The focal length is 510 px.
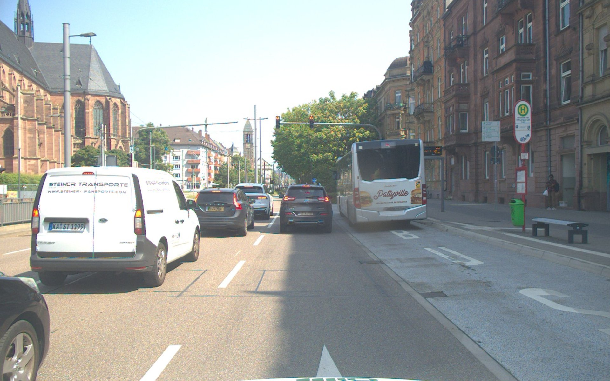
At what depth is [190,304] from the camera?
22.4 feet

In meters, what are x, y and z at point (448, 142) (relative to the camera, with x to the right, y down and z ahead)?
(11.16, -3.44, 41.33)

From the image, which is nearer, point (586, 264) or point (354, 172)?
point (586, 264)

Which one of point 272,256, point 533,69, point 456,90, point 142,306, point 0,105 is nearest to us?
point 142,306

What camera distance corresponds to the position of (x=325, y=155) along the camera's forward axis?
238ft

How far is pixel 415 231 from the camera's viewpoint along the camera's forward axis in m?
17.0

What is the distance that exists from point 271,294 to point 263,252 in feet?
15.5

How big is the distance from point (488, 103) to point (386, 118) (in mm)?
40264

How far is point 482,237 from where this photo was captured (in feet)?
44.9

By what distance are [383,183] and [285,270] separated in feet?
28.0

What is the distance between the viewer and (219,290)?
25.4ft

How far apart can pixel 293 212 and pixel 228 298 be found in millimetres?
10131

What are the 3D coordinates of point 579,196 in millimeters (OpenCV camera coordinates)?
(12728, 392, 24202)

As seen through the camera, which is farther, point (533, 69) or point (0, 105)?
point (0, 105)

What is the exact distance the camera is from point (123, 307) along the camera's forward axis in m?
6.90

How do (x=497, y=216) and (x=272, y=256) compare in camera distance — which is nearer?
(x=272, y=256)

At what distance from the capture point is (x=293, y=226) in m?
17.8

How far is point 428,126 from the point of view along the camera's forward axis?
171 ft

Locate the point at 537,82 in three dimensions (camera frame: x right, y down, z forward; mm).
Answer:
(12510, -5524, 28207)

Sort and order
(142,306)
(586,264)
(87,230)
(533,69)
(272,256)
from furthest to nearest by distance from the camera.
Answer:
1. (533,69)
2. (272,256)
3. (586,264)
4. (87,230)
5. (142,306)

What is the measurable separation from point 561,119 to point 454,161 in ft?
56.4

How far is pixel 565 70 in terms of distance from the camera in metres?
26.6

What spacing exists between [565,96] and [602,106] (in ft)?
13.2
